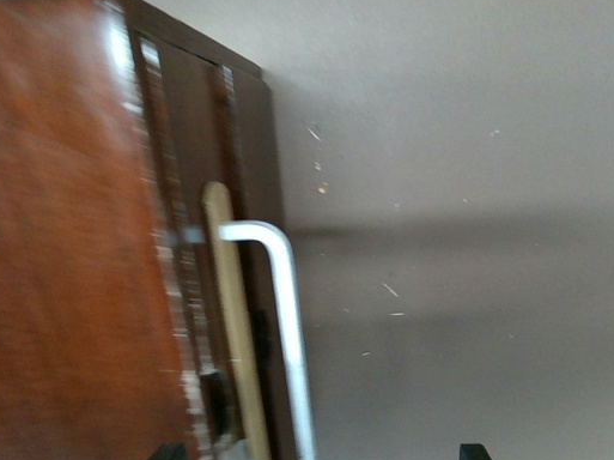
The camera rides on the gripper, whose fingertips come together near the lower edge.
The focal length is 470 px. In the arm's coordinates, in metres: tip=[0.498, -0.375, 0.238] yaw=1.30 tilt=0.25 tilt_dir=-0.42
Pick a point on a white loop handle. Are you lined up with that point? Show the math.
White loop handle: at (291, 358)
Going straight down, the gripper lands at: (349, 258)
Offset right in the image ≈ -0.024 m
Offset up in the image ≈ -0.006 m
Image right, in the arm's axes = (cos(yaw), sin(yaw)) = (cos(1.30), sin(1.30)) = (0.267, 0.964)
Image up, in the arm's axes = (-sin(yaw), cos(yaw)) = (-0.964, 0.267)
Move = offset right × image right + offset up × image up = -0.024 × (0.267, 0.964) + (-0.006) × (-0.964, 0.267) = (-0.001, -0.025) m
Goal = tip + move = (0.498, -0.375) + (-0.001, -0.025) = (0.497, -0.400) m
Distance to move = √((-0.001)² + (-0.025)²) = 0.025 m
Lined up (within 0.02 m)? 0.025 ≥ 0.02, so no
